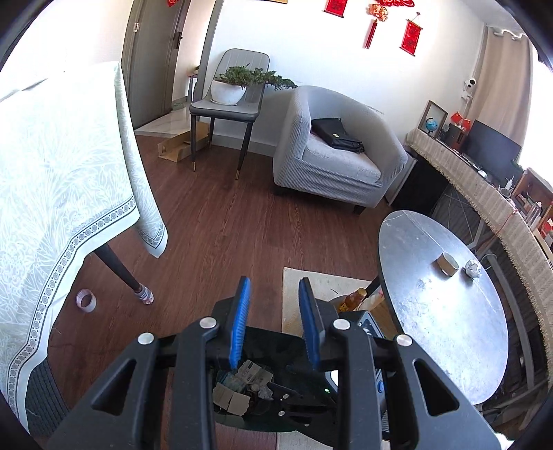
Depth-wise, of the surface at column 270, row 171 and the surface at column 314, row 163, the nearer is the surface at column 314, row 163.
Depth-wise, of the surface at column 259, row 145 and the surface at column 224, row 58, the nearer is the surface at column 224, row 58.
Depth-wise, of the surface at column 250, row 242 and the surface at column 335, row 101, the nearer is the surface at column 250, row 242.
From the lens, the surface at column 205, row 204 is about 109 centimetres away.
The distance separating the surface at column 205, row 204 and the surface at column 259, row 145 is roughly 81 centimetres.
